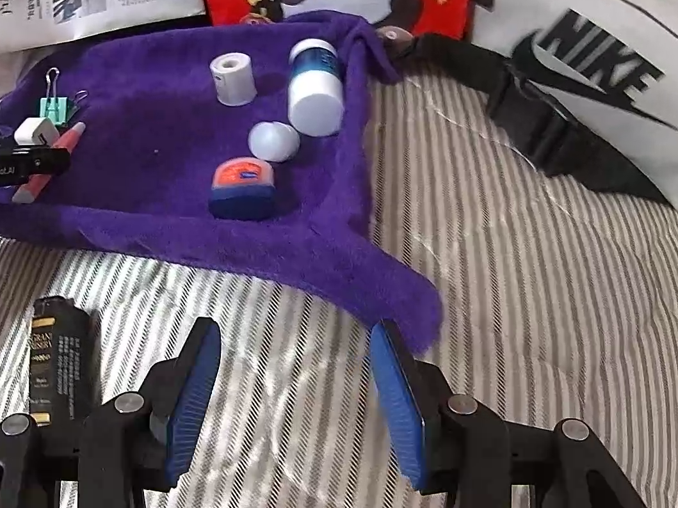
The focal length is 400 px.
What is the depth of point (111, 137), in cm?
28.1
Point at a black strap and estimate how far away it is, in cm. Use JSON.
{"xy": [541, 128], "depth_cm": 21.3}
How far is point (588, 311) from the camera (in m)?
0.168
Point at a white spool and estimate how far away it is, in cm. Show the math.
Pixel: (232, 68)
Opposite edges: (214, 82), (253, 76)
Apparent size = sqrt((253 - 214)^2 + (82 - 76)^2) = 39 px
True size ≈ 2.8 cm
Depth = focal length * true size / apparent size = 400 * 2.8 / 39 = 28.7 cm
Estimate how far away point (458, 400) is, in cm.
7.7
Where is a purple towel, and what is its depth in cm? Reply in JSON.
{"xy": [132, 192], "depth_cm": 24.2}
